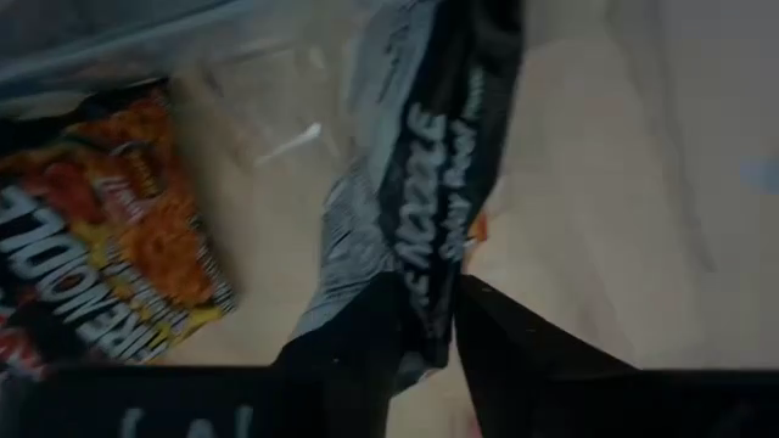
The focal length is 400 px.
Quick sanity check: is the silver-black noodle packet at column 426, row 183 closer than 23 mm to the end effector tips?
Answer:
nope
